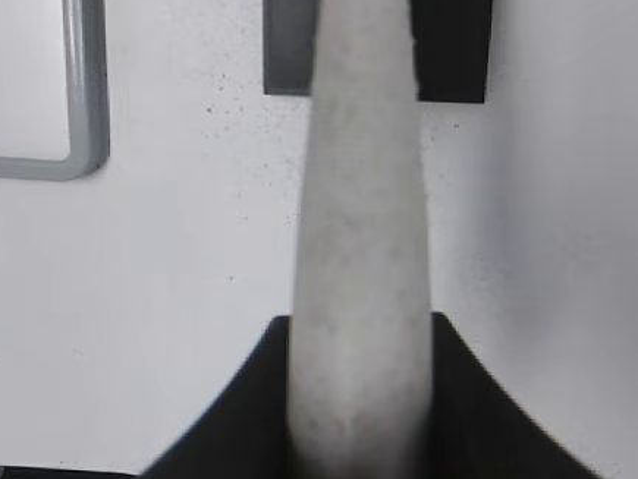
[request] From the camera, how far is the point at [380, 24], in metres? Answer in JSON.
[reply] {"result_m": 0.102}
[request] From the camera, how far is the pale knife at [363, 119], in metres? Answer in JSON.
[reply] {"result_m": 0.097}
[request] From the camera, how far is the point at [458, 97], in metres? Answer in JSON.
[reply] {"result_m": 0.247}
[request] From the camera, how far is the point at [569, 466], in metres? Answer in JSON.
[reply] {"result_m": 0.075}
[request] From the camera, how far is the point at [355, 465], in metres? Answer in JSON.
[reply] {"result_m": 0.084}
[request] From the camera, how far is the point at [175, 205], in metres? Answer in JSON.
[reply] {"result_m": 0.273}
